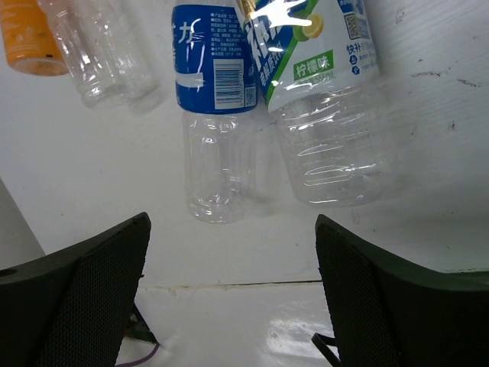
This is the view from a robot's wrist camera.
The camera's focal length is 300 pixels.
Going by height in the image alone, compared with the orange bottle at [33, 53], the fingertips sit lower.
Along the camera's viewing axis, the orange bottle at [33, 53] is 30.7 cm out.
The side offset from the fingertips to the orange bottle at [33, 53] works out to 21.5 cm left.
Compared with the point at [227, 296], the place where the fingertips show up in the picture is higher.
